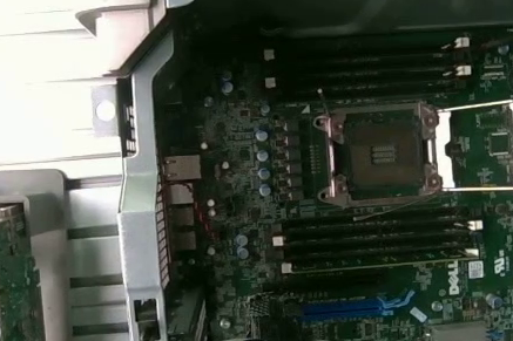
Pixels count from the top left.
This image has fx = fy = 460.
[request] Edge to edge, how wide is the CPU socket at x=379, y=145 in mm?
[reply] 83mm
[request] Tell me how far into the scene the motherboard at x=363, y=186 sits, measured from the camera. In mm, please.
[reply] 350mm
